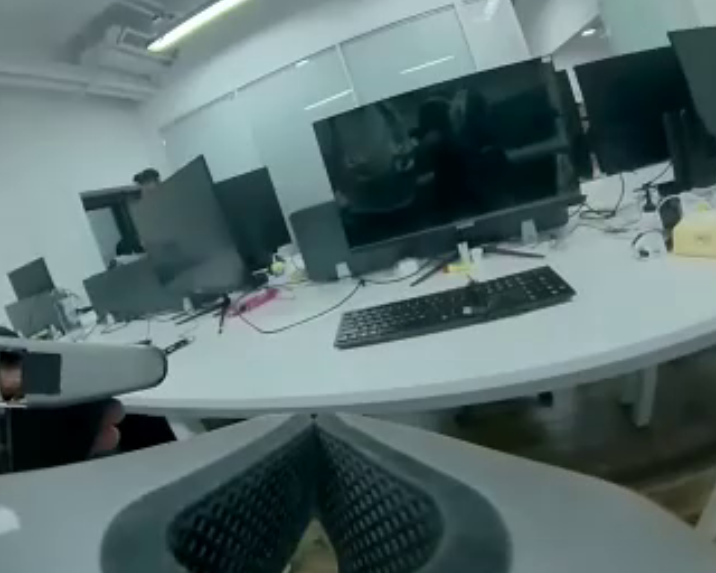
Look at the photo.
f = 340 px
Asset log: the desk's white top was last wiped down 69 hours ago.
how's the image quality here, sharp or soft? It's fairly soft and low-detail, with the background items looking blurry.
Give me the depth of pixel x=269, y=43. ~9.7 feet.
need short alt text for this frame Gripper facing a white office desk with a black keyboard and switched-off monitors.
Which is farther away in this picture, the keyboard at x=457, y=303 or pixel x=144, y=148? Pixel x=144, y=148.
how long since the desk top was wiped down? 69 hours
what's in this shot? A tilted wrist-camera view of an office with a white desk, a black keyboard and several dark monitors, with the gripper's textured fingers at the bottom.
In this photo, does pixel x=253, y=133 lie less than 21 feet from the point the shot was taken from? Yes.
